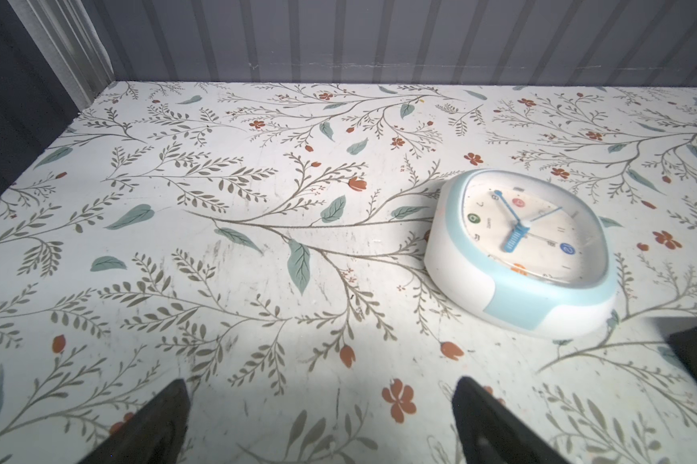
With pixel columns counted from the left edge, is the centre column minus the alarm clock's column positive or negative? Negative.
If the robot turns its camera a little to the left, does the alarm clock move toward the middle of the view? No.
